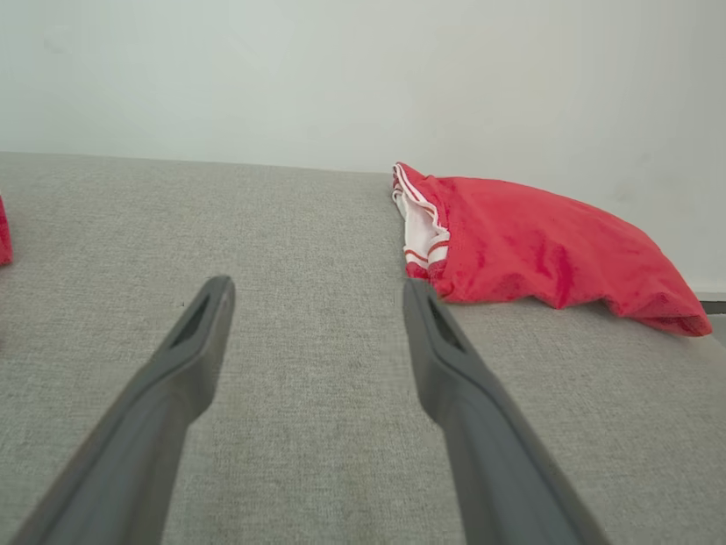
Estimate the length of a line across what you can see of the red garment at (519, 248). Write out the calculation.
True size ≈ 19.4 cm
Edges: (406, 229), (681, 277)
Apparent size = √((681 - 406)² + (277 - 229)²) = 279 px
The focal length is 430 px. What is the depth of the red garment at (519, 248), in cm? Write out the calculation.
Depth = focal length · true size / apparent size = 430 · 19.4 / 279 = 29.9 cm
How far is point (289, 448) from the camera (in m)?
0.186
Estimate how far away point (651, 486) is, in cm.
19.3
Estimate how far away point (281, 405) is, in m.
0.201
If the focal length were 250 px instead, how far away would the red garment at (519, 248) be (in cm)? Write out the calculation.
Depth = focal length · true size / apparent size = 250 · 19.4 / 279 = 17.4 cm
